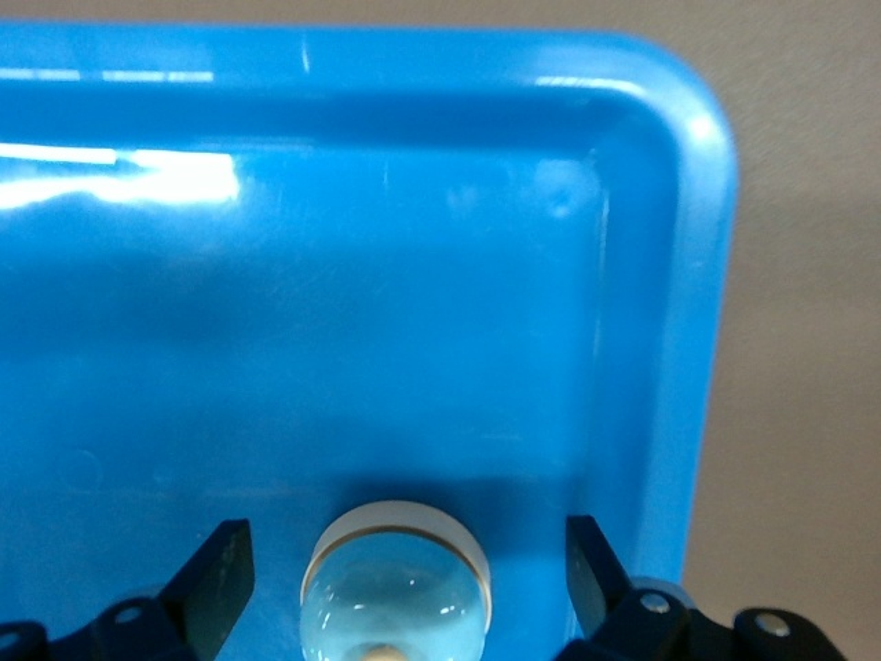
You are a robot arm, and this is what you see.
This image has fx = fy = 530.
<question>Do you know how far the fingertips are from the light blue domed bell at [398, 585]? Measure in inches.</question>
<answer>0.7 inches</answer>
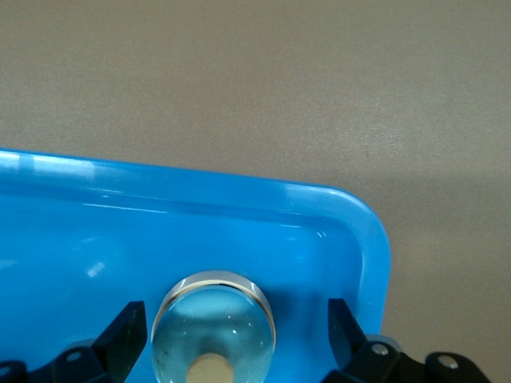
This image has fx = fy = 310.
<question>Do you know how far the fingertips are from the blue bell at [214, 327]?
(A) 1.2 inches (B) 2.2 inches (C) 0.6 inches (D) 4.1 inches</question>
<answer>A</answer>
